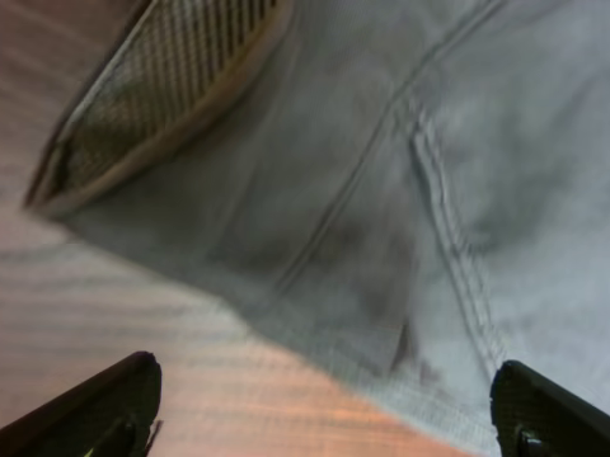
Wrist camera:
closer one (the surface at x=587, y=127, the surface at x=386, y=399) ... The surface at x=587, y=127
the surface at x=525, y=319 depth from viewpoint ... 5.3 in
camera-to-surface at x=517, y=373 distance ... 3.2 in
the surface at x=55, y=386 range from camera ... 5.6 in
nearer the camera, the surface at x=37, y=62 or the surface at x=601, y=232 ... The surface at x=37, y=62
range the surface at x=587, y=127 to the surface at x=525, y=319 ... 2.6 in
